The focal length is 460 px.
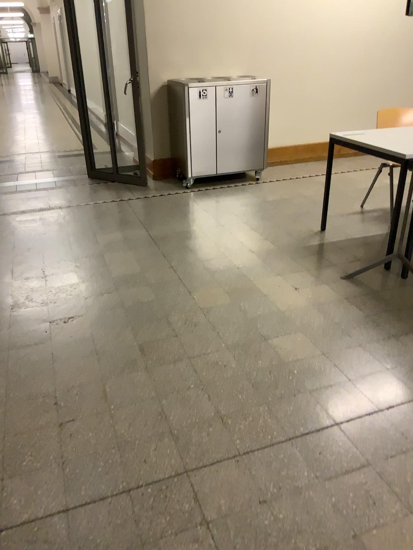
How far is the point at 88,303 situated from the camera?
2.65 m

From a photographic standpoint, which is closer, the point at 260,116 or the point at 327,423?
the point at 327,423

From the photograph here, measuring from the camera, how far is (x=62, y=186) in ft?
15.8

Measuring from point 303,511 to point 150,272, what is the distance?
1827mm

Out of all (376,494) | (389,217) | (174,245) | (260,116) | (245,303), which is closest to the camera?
(376,494)

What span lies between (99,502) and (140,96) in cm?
423

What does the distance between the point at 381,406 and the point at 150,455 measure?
3.03 feet

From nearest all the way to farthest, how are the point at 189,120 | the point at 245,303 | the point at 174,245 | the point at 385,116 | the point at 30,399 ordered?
the point at 30,399 → the point at 245,303 → the point at 174,245 → the point at 385,116 → the point at 189,120

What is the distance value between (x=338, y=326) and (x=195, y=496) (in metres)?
1.21

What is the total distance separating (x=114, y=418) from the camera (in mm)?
1815

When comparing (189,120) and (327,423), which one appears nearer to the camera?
(327,423)

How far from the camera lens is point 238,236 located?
3.48m

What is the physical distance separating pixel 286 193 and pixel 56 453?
3.43 metres

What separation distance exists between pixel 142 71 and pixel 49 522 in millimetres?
4313

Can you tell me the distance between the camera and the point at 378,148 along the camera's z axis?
2.87 meters

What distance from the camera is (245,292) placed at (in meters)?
2.69

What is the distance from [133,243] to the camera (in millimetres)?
3432

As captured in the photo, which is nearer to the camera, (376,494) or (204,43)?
(376,494)

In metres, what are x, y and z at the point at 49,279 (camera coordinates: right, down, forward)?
(-1.00, 0.07, 2.93)

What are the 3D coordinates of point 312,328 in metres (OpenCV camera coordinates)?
(0.54, 0.31, 2.35)

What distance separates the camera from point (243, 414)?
71.4 inches

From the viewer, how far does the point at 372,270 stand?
2920 mm

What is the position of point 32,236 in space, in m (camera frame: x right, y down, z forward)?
(-1.37, -0.26, 3.63)
